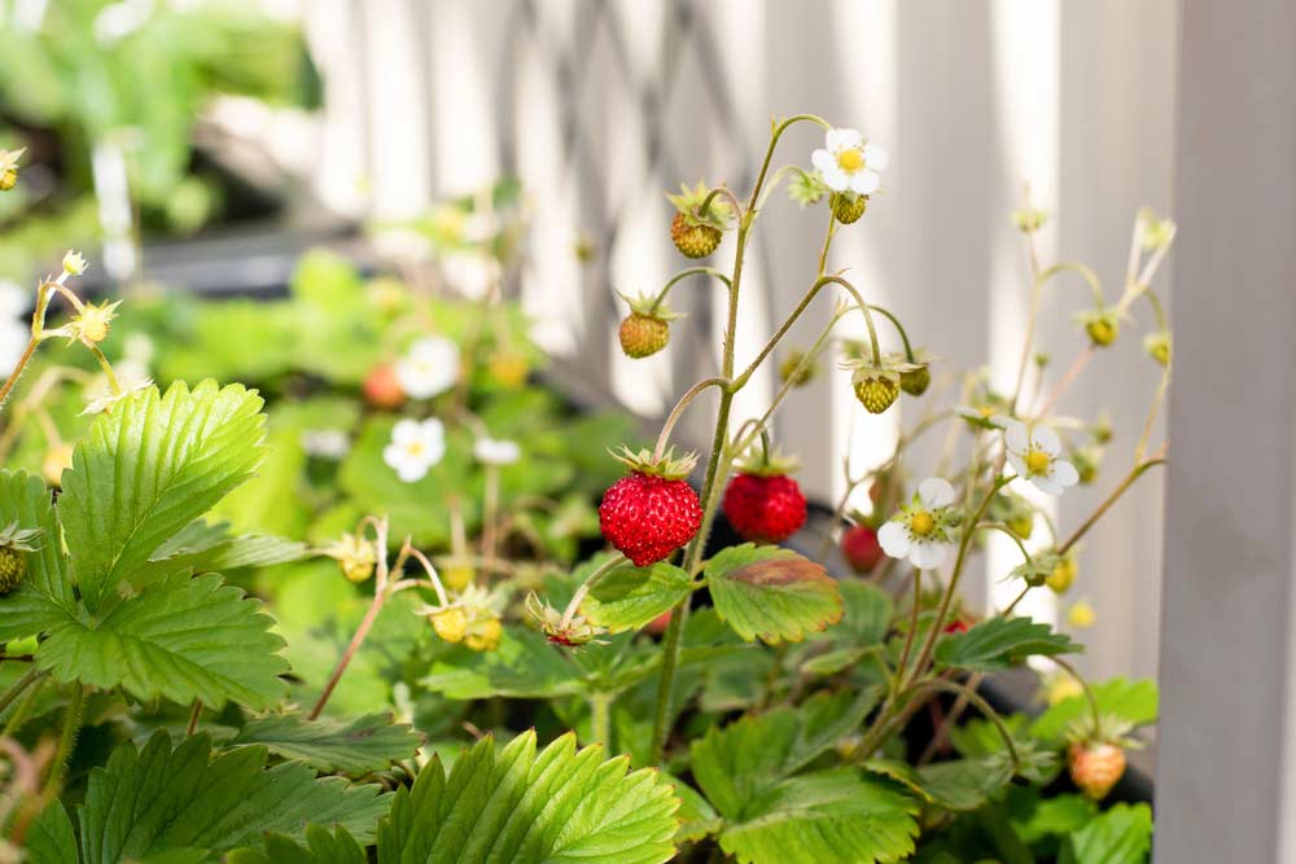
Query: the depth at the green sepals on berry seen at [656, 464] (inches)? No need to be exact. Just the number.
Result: 14
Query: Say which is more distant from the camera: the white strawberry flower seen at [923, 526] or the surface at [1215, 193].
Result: white strawberry flower seen at [923, 526]
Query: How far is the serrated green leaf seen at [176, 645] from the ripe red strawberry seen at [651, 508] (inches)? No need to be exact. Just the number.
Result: 3
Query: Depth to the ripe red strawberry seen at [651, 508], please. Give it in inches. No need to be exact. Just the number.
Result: 14
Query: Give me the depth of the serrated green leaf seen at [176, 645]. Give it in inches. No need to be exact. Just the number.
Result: 13
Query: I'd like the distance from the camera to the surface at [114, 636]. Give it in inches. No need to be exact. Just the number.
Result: 13
